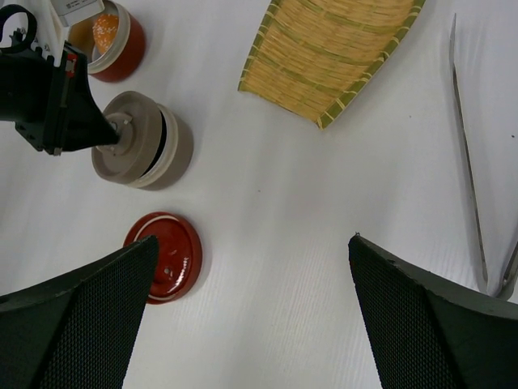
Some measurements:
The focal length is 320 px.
(1) Can you see if the red lid at pixel (179, 267) is left of the fingertips?
Solution: yep
(2) Distance of the red lid at pixel (179, 267) from the lens?
Solution: 0.399 m
(3) whats the distance gripper tips -> the yellow woven tray at pixel (317, 50)
Solution: 0.309 m
